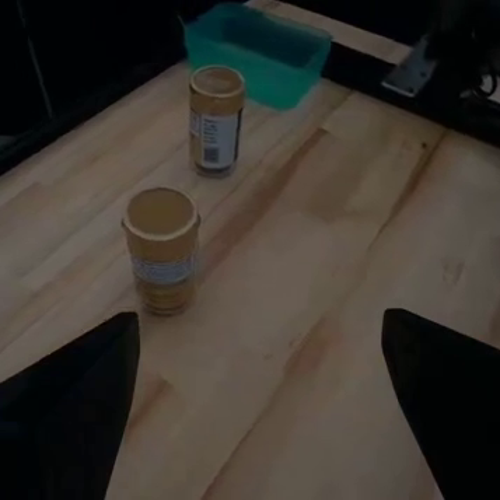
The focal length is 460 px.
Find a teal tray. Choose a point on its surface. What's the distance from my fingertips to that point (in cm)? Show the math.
Where the fingertips would meet: at (263, 331), depth: about 11.0 cm
Teal tray: at (241, 38), depth: about 72.2 cm
Forward = object depth - fingertip depth = 72.2 - 11.0 = 61.2 cm
Right of the fingertips: about 2.2 cm
Down from the fingertips: about -36.0 cm
Total distance = sqrt(forward^2 + right^2 + down^2) = sqrt(61.2^2 + 2.2^2 + (-36.0)^2) = 71.0 cm
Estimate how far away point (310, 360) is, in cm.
40.0
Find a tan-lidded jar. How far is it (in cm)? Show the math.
Pixel: (216, 81)
Edge pixels: (217, 66), (217, 175)
Apparent span = 175 - 66 = 109 px
Actual span: about 11.8 cm
Depth = focal length * actual span / apparent span = 460 * 11.8 / 109 = 49.8 cm
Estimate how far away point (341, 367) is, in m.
0.397
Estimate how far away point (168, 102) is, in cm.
63.1
